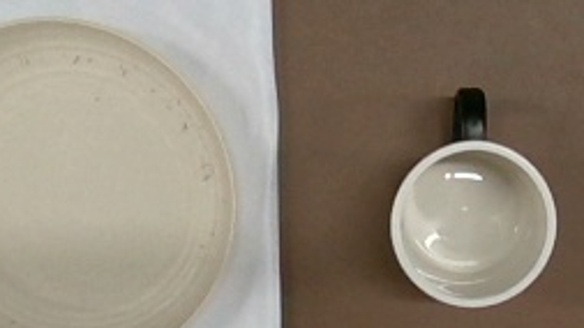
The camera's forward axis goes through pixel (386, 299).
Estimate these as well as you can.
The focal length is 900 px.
> What are the coordinates, in meters, of the cup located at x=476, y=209 in a camera-centered frame with axes x right, y down, z forward?
(0.059, -0.059, 0.589)
